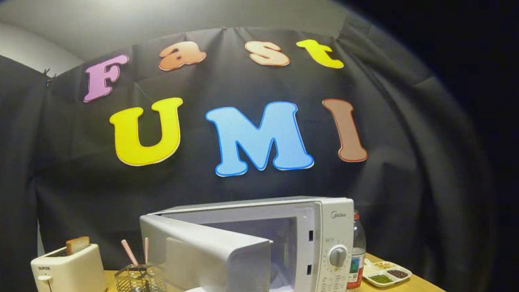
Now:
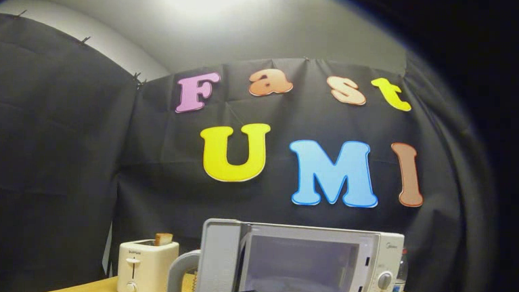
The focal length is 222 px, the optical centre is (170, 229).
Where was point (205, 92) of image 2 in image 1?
[113, 76]
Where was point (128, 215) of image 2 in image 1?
[52, 220]
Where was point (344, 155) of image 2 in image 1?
[268, 117]
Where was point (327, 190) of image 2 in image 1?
[254, 156]
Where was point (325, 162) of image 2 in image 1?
[247, 128]
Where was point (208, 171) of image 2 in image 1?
[122, 158]
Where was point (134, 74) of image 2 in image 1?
[43, 71]
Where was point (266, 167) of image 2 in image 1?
[183, 143]
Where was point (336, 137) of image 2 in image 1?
[257, 100]
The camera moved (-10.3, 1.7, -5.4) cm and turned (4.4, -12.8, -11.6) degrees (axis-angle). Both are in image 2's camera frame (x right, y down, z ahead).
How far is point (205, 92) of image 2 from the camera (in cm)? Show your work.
In image 1: (113, 76)
Lens distortion: too large to triangulate
Estimated depth ~ 92.2 cm
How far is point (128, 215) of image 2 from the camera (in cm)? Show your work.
In image 1: (52, 220)
Lens distortion: too large to triangulate
Estimated depth ~ 104.0 cm
